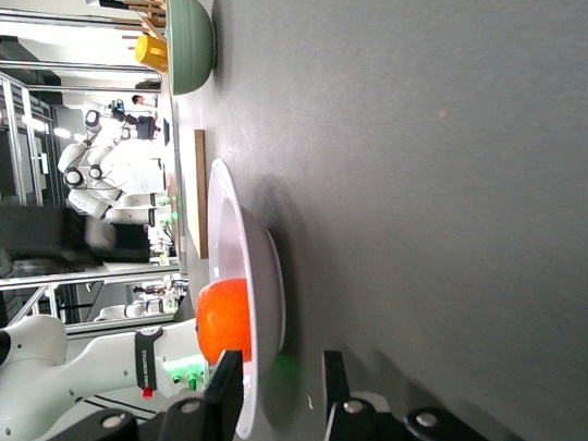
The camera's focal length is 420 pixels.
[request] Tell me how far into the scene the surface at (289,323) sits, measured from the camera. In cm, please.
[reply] It's about 29.4 centimetres away.
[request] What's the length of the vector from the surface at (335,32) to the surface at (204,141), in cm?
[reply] About 57.5 centimetres.
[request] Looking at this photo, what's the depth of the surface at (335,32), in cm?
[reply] 19.7 centimetres from the camera.
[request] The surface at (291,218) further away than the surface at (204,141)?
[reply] no
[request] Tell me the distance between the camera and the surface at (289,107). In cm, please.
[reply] That's 26.9 centimetres.
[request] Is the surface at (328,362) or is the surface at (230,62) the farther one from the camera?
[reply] The surface at (230,62) is deeper.
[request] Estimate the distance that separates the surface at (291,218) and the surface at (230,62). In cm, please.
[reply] About 25.5 centimetres, straight-line.
